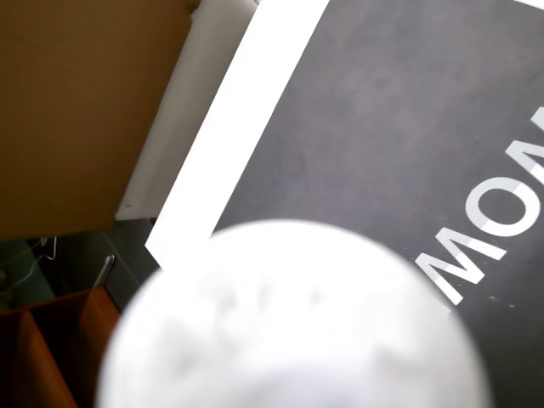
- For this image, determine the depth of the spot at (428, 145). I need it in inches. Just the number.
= 8.4
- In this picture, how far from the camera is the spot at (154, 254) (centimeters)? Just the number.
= 38.8
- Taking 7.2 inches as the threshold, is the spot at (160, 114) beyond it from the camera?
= yes
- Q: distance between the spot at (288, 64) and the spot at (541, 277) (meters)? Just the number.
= 0.248
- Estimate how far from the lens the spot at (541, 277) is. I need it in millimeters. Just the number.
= 184
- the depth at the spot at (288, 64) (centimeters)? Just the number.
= 26.9
